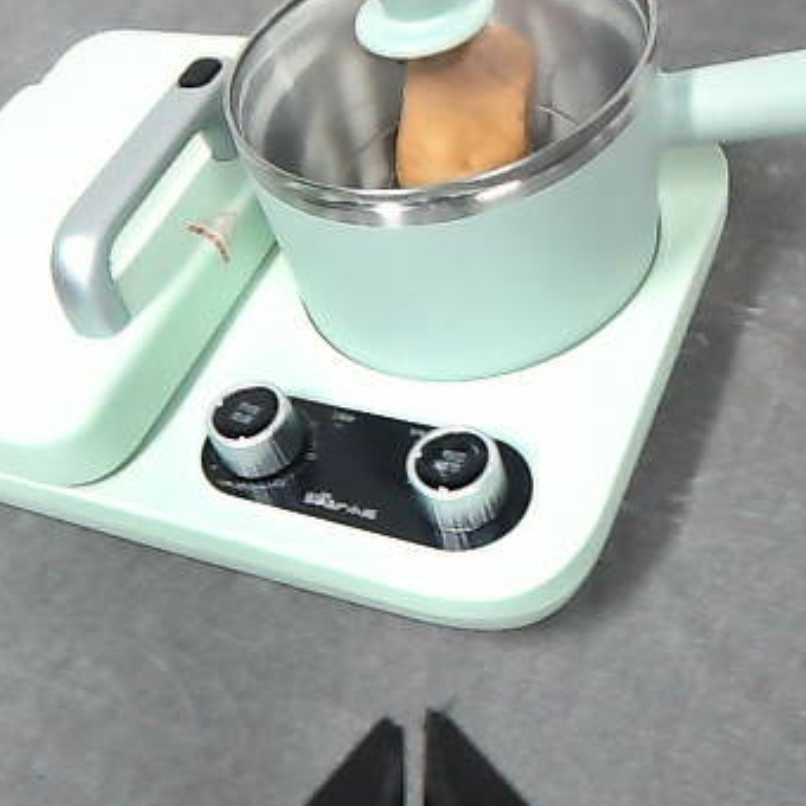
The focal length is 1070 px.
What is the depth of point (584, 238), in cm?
37.5
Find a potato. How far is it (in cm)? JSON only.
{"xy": [465, 110], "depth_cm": 38.3}
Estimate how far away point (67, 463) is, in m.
0.413
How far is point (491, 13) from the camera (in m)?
0.368
